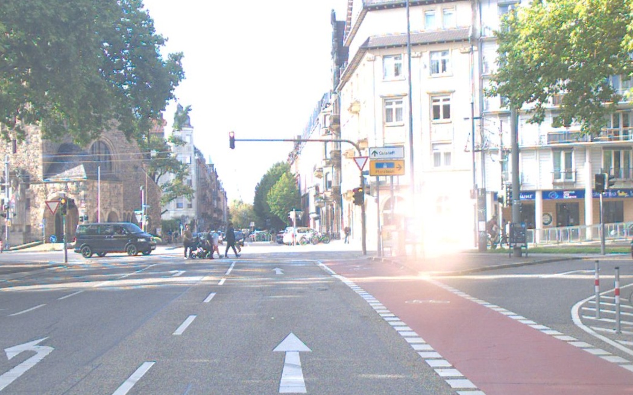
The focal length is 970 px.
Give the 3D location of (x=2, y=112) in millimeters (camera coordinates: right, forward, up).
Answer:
(-16348, 50902, 4197)

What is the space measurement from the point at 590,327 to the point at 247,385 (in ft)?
23.4

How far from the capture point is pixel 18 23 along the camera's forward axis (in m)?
32.9

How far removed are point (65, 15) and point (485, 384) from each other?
27.2 meters

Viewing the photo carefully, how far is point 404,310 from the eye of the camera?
1735 centimetres

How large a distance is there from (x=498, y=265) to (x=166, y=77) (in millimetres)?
21048

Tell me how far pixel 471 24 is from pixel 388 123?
9.93 meters

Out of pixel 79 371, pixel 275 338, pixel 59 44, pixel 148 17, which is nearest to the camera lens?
pixel 79 371

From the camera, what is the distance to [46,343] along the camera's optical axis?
13.0 metres

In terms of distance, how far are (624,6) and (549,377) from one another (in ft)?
74.6

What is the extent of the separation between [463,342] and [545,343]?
3.51 ft

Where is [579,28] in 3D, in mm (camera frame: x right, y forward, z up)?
(7967, 29536, 4884)

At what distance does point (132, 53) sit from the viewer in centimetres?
4486

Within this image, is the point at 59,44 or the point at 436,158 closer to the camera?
the point at 59,44

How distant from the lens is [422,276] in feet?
90.8

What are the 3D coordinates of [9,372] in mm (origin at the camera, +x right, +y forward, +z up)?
(-3224, 10196, -1752)

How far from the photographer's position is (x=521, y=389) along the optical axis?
9264 millimetres

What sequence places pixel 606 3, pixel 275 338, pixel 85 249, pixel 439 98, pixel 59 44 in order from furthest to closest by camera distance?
pixel 439 98, pixel 85 249, pixel 59 44, pixel 606 3, pixel 275 338

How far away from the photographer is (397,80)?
78905 millimetres

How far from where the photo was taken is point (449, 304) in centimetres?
1852

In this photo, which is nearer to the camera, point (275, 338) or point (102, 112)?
point (275, 338)

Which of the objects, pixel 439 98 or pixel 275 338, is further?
pixel 439 98

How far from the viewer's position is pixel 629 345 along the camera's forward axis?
12544mm
